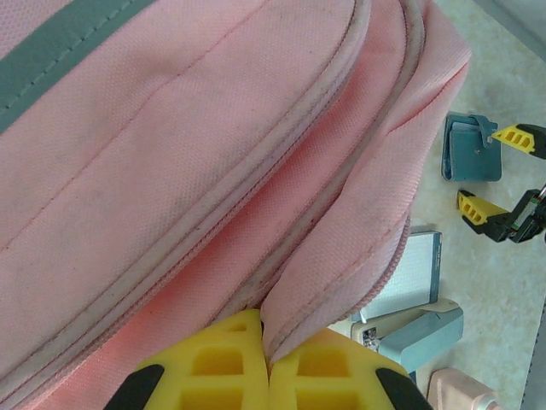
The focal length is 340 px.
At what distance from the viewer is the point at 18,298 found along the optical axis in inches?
3.44

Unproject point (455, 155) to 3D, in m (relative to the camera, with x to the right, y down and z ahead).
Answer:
(0.243, -0.068, 0.431)

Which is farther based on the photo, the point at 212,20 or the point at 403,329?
the point at 403,329

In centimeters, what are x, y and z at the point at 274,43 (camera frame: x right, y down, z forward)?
(0.2, -4.8, 9.7)

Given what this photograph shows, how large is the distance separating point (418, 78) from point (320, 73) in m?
0.025

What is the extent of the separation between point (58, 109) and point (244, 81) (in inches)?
2.26

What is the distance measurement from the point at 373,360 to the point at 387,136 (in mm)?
50

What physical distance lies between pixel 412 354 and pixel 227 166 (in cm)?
35.2

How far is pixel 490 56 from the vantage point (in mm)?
461

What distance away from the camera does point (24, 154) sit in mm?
98

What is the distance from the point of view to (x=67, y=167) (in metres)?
0.098

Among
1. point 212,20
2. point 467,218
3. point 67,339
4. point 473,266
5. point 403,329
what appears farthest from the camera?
point 473,266

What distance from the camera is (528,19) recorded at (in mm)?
495

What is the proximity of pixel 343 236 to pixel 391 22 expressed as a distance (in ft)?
0.228

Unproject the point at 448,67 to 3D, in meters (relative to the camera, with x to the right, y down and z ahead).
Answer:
(0.046, -0.035, 0.084)

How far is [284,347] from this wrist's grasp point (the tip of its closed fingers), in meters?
0.026

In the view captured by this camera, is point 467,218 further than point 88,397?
Yes

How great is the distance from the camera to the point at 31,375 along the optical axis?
8.2 cm

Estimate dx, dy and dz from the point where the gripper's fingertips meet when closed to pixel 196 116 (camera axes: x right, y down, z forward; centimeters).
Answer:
(-2.1, -6.0, 0.0)

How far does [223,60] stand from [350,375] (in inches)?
3.49

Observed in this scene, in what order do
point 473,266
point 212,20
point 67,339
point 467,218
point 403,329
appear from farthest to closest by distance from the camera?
point 473,266 > point 467,218 > point 403,329 > point 212,20 > point 67,339

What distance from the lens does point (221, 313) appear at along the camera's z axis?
0.290 ft

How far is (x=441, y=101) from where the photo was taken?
82mm

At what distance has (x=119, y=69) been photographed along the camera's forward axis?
0.103 metres

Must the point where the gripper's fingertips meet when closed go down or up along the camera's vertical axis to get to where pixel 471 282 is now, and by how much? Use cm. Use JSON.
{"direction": "down", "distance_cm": 7.6}

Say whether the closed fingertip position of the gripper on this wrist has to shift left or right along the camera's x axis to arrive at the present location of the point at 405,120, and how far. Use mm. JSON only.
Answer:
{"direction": "right", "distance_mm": 33}
